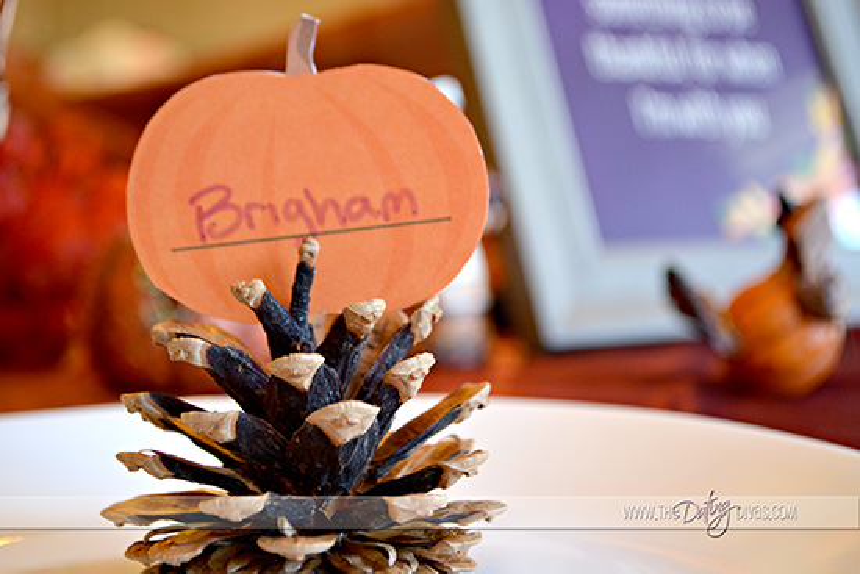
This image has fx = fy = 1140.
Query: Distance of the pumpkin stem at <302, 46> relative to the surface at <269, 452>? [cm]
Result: About 8 centimeters.
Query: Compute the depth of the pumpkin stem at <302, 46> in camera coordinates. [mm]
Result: 211 millimeters, roughly.
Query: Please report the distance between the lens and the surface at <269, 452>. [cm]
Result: It's 19 centimeters away.
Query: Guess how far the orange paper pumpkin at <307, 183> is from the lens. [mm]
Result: Close to 205 millimeters.
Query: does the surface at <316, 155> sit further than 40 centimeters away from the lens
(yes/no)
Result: No
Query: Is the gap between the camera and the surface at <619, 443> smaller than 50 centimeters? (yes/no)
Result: Yes
